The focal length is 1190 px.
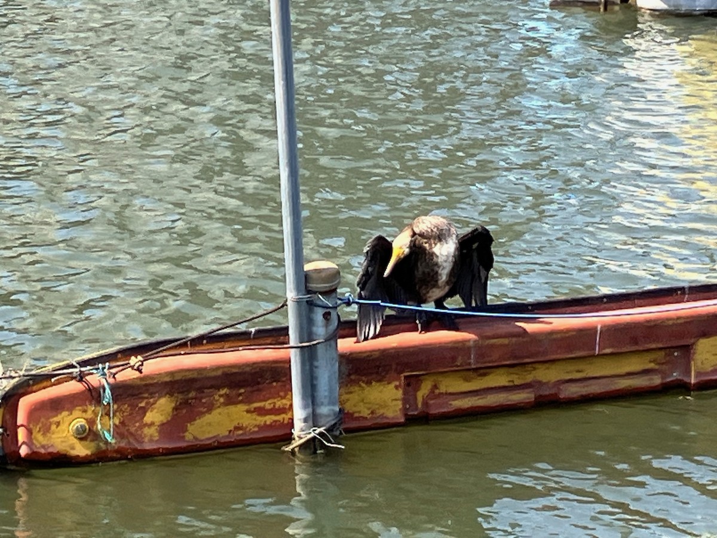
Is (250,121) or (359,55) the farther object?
(359,55)

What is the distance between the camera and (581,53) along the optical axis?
19.3m

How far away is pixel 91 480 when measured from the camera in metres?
7.07

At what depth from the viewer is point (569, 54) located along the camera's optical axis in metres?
19.3

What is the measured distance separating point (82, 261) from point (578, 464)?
5.32 metres

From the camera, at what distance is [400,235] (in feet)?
25.2

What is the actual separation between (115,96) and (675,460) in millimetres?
11165

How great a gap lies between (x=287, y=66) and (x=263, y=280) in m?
3.92

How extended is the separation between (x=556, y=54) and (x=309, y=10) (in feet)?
17.8

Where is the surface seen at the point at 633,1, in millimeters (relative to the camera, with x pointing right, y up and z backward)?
(5239, 5102, -22797)

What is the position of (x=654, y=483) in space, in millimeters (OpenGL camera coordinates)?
(1784, -1291, -7199)

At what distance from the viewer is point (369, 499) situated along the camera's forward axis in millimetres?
7043

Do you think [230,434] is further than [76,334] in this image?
No

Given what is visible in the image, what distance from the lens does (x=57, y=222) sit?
38.8 feet

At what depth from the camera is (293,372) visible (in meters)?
7.08

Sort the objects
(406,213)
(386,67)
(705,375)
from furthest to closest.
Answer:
(386,67) > (406,213) > (705,375)

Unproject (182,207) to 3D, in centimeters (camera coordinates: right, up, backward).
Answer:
(-180, 63, -1225)

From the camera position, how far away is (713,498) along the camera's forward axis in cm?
700

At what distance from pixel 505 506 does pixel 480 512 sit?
0.52 feet

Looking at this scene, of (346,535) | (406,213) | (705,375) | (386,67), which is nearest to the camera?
(346,535)

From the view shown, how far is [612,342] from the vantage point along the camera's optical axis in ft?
25.7

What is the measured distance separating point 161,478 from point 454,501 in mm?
1744

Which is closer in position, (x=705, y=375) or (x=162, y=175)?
(x=705, y=375)
